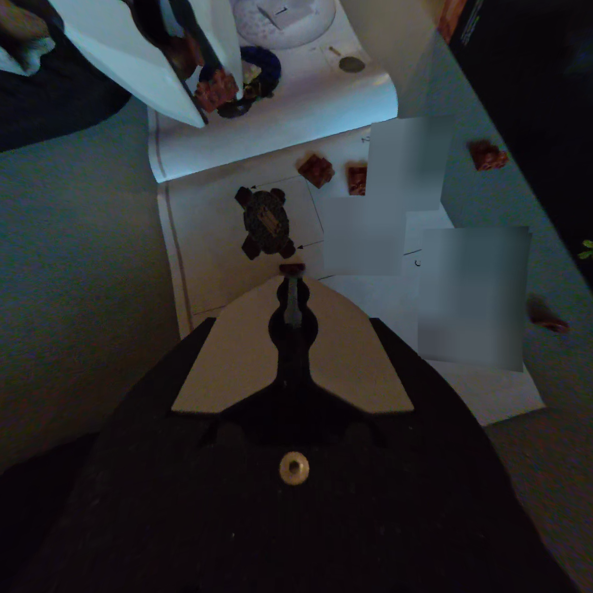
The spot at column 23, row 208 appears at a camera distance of 17.6 cm.
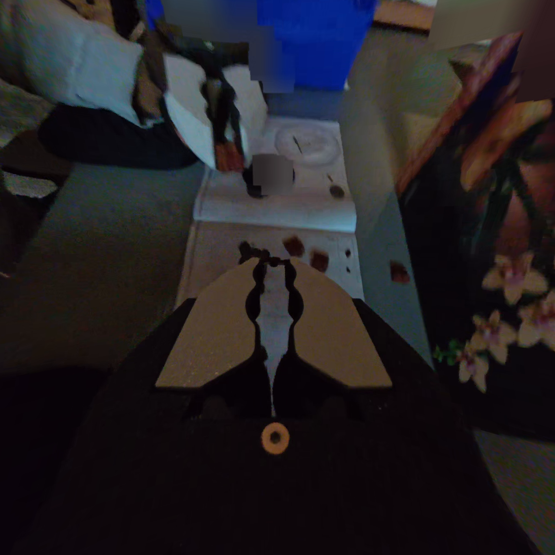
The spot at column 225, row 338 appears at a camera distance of 7.7 cm.
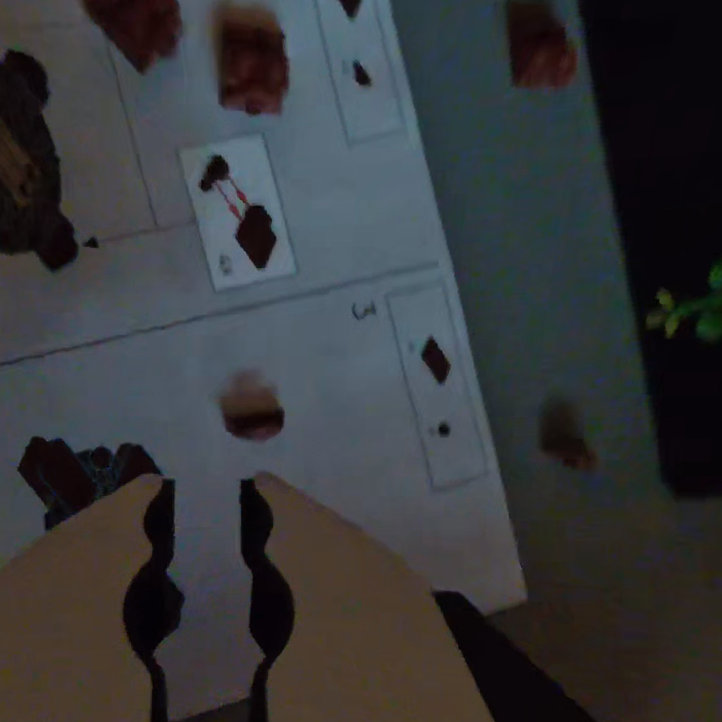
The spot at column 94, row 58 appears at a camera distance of 17.8 cm.
